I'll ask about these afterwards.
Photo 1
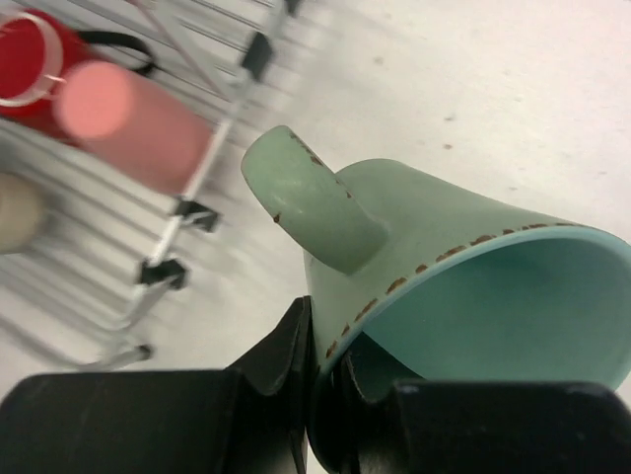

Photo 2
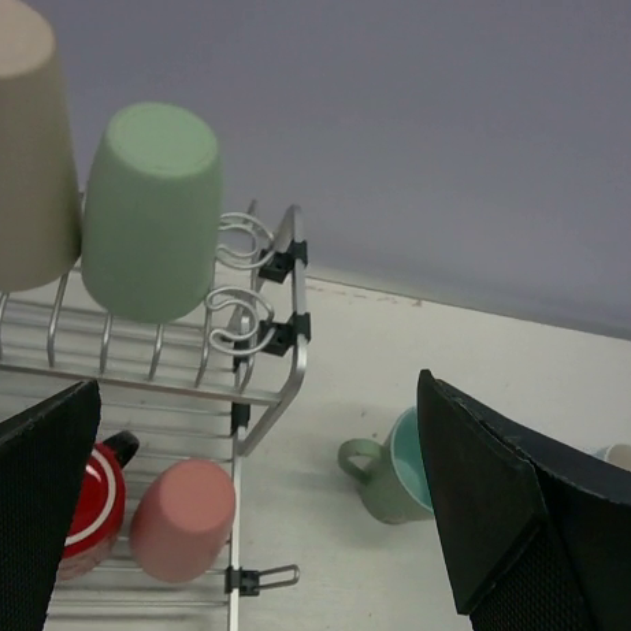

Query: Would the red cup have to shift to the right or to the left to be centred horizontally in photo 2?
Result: Right
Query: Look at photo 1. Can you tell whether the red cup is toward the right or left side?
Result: Left
